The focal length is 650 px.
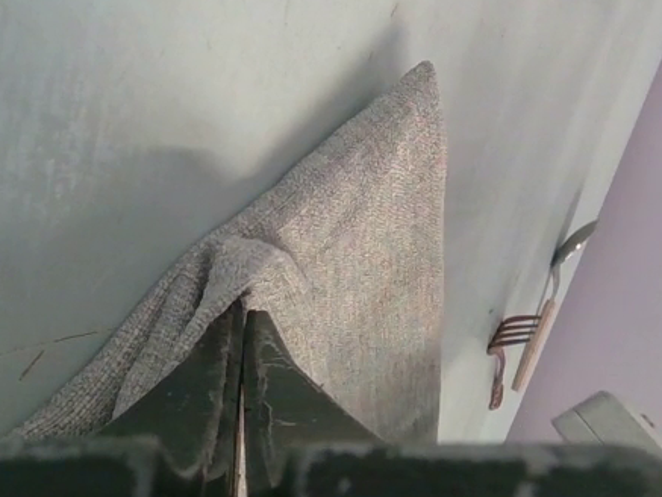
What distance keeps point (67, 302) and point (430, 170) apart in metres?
0.124

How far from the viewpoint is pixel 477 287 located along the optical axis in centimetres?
38.8

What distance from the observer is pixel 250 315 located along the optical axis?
134mm

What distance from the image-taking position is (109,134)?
0.352ft

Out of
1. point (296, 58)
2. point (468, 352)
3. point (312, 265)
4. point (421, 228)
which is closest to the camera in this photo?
point (296, 58)

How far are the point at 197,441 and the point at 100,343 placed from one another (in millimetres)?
60

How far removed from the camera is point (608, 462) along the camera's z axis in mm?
36

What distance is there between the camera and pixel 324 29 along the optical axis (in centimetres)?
15.3

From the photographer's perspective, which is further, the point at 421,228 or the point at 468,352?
the point at 468,352

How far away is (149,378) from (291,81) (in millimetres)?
73

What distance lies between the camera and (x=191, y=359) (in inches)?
4.14

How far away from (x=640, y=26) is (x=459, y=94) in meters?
0.352

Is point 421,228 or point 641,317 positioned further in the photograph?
point 641,317

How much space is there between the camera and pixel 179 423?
0.079 meters

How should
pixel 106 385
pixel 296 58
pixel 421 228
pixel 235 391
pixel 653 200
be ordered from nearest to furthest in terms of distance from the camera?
pixel 235 391 < pixel 106 385 < pixel 296 58 < pixel 421 228 < pixel 653 200

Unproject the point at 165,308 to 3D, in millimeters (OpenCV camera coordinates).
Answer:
(-34, 12, 132)

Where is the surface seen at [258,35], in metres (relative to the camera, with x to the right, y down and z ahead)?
(-0.015, -0.044, 0.132)

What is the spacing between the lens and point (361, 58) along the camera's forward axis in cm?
17.2

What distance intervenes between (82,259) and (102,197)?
0.012 m

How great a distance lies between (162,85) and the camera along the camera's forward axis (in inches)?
4.49

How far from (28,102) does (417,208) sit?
0.134 meters

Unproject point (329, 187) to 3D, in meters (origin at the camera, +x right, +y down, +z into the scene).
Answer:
(-0.001, -0.016, 0.166)

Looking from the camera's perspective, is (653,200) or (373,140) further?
(653,200)
